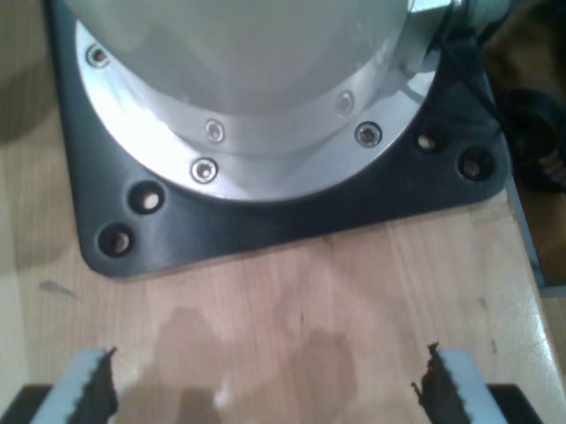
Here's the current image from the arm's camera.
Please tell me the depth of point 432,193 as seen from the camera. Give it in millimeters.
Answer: approx. 181 millimetres
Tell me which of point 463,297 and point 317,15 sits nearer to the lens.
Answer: point 317,15
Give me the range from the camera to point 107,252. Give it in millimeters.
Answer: approx. 183 millimetres
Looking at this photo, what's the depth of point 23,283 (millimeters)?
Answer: approx. 186 millimetres
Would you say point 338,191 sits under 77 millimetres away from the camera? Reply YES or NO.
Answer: NO
